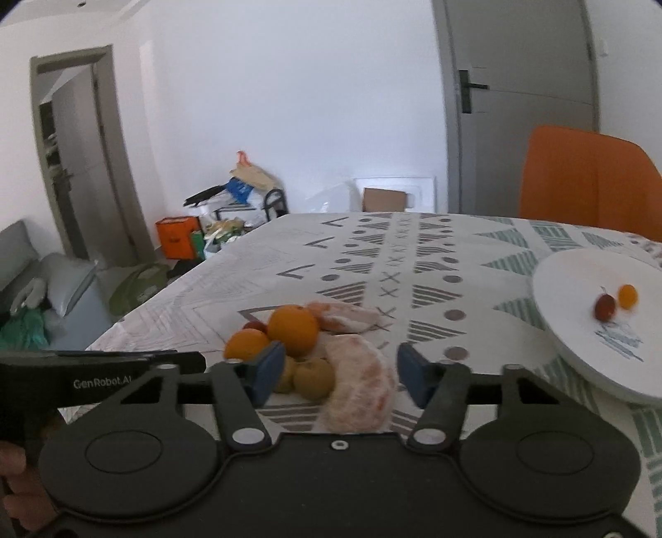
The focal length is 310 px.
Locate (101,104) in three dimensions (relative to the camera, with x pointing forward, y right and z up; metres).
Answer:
(1.710, -2.007, 1.422)

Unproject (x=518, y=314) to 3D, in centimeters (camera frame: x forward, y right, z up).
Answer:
(24.2, 15.8, -3.6)

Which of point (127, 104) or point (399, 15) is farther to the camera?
point (127, 104)

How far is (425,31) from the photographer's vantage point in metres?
1.198

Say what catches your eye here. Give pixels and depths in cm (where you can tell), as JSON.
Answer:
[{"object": "white plate", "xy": [578, 289], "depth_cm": 23.8}, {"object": "orange chair", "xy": [586, 181], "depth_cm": 54.8}, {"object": "small orange fruit", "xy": [627, 296]}, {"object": "small red fruit", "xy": [605, 306]}, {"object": "peeled pomelo segment", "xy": [358, 386], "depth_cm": 18.9}]

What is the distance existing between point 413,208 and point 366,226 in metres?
1.300

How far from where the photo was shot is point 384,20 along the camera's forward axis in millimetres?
1231

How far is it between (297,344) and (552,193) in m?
0.649

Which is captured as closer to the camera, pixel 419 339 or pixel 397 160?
pixel 419 339

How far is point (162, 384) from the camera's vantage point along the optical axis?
0.074 m

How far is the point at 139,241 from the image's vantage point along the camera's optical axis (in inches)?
94.48

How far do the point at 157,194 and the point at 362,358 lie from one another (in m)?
2.793

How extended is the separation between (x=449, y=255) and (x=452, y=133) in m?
1.372

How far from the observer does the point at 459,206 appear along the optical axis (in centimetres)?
159.9

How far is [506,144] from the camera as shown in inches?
52.95

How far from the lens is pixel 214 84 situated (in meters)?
1.719

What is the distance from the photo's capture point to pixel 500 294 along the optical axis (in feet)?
0.888

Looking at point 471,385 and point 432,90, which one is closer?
point 471,385
